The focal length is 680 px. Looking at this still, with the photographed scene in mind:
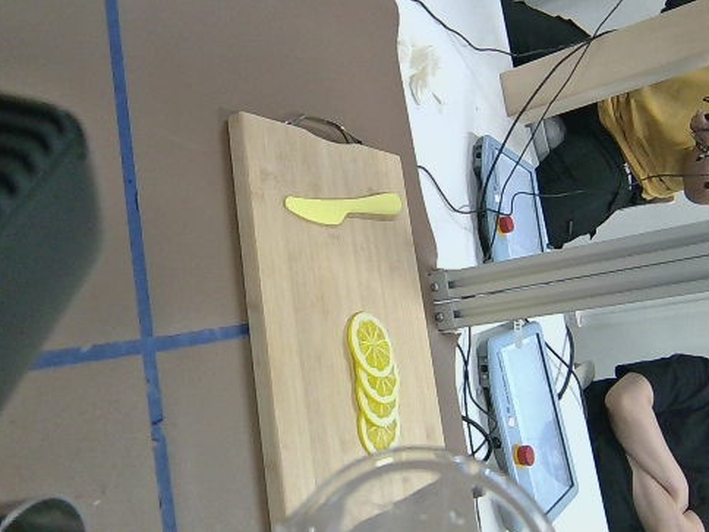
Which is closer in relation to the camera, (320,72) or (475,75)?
(320,72)

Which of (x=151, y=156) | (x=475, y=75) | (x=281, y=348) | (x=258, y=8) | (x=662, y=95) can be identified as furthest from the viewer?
(x=662, y=95)

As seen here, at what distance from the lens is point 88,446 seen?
0.400m

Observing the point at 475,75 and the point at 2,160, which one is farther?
the point at 475,75

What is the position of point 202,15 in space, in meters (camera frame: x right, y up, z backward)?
(-0.123, 0.204, -0.541)

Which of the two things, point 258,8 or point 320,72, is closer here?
point 258,8

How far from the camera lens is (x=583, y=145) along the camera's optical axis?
1614 mm

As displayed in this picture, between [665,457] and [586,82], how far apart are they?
93.0 centimetres

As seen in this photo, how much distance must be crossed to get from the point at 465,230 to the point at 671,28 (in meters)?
0.536

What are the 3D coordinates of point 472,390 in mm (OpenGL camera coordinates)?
(173, -183, -1007)

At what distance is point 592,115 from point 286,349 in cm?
136.9

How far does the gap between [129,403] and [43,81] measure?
20.7cm

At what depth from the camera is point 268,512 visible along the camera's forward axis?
50.3 centimetres

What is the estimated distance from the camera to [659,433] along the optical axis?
5.390ft

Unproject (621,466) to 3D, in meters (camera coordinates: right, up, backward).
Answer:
(0.648, -0.486, -1.666)

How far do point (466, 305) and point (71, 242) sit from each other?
2.081 ft

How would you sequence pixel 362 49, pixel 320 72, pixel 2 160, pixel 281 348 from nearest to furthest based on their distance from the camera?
pixel 2 160
pixel 281 348
pixel 320 72
pixel 362 49

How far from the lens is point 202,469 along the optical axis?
463 mm

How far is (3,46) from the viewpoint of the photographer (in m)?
0.398

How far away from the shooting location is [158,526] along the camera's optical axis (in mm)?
428

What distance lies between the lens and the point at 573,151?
161.2 cm

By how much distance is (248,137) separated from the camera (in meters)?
0.532

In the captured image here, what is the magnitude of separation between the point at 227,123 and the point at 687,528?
1.579 m
